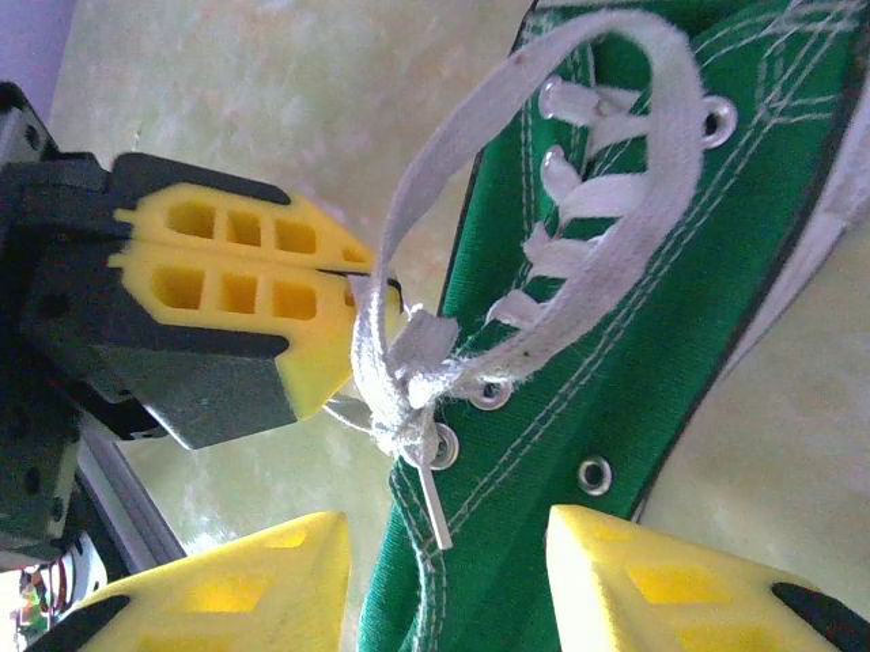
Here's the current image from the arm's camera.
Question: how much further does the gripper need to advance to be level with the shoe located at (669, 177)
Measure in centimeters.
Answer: 3.3 centimeters

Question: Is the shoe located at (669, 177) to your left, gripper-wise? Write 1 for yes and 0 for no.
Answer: 0

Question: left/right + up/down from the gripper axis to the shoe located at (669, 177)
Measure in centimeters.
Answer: right: 4.2 centimeters and up: 5.6 centimeters

